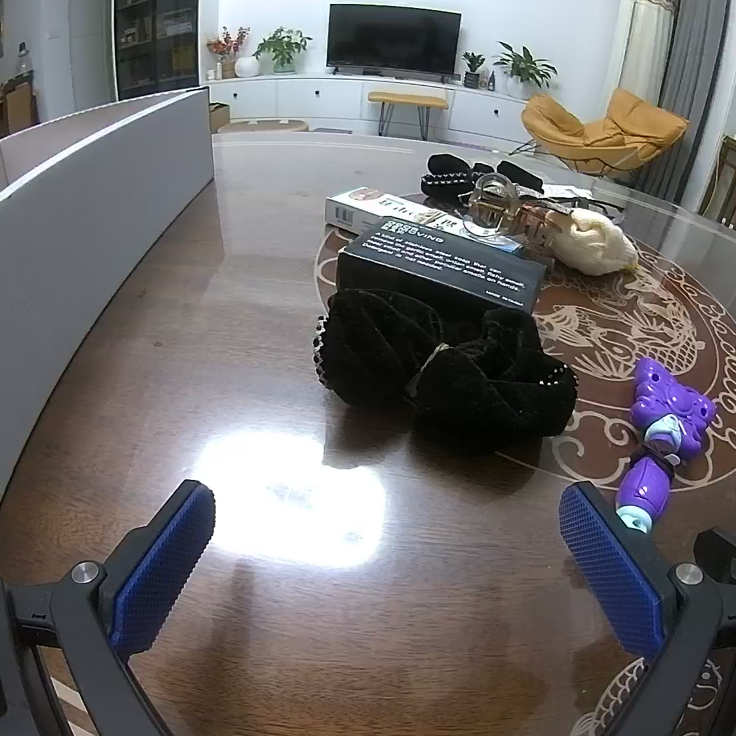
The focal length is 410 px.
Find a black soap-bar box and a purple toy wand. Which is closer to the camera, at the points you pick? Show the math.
Black soap-bar box: pixel (459, 275), depth ≈ 19.5 cm
Purple toy wand: pixel (670, 414), depth ≈ 16.1 cm
Depths: 16.1 < 19.5
Closer: purple toy wand
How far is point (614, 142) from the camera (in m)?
1.48
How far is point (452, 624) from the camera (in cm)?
11.4
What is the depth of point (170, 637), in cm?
10.0
